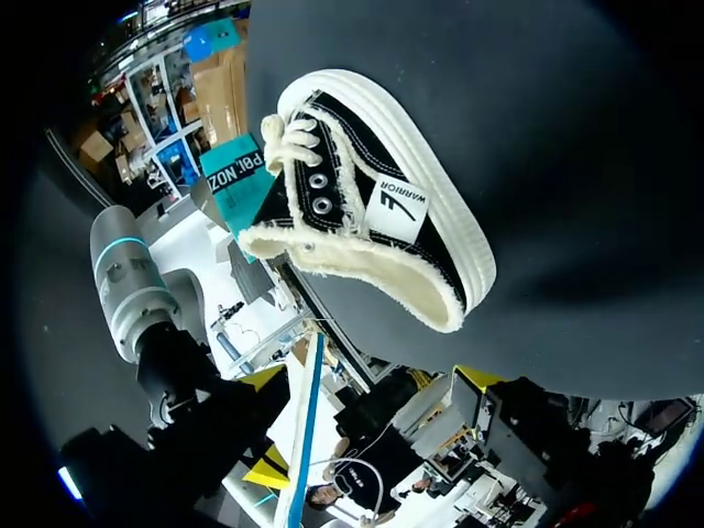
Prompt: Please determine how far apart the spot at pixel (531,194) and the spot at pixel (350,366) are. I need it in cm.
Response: 146.4 cm.

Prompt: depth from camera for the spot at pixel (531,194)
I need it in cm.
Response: 10.0 cm.

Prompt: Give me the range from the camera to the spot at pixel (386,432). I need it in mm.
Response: 1332 mm.

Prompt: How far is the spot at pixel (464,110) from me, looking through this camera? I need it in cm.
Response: 10.1 cm.

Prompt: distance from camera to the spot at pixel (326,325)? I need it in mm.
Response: 1385 mm.

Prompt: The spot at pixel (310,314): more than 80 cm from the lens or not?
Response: Yes.

